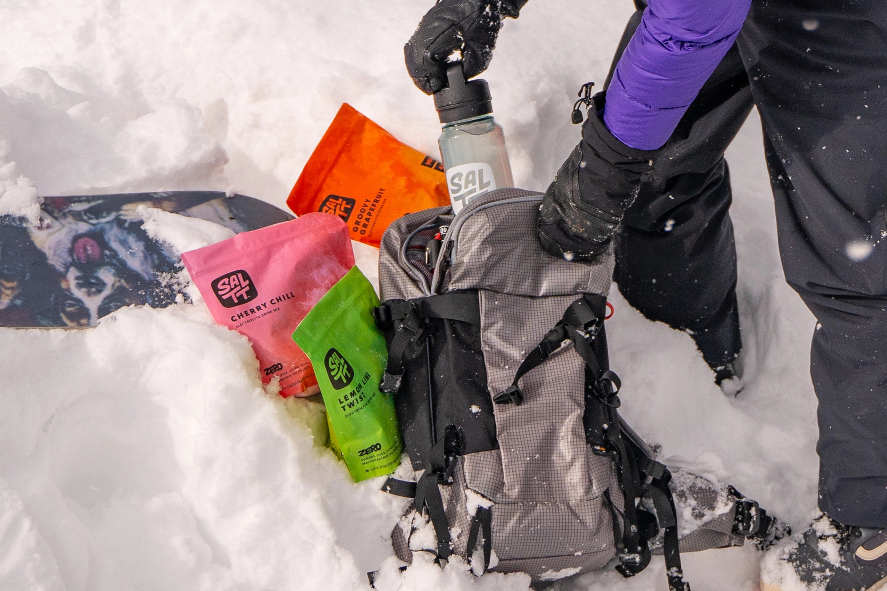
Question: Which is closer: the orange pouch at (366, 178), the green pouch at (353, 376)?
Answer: the green pouch

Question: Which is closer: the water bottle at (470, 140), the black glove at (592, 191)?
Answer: the black glove

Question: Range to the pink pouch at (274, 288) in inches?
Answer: around 34 inches

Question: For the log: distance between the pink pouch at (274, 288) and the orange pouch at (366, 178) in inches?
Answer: around 11 inches

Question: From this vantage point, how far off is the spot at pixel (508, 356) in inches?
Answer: around 33 inches

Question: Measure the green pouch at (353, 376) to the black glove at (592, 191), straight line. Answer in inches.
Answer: around 13 inches

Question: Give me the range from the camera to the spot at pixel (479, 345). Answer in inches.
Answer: around 34 inches

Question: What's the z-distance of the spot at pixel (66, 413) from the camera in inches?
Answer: around 33 inches

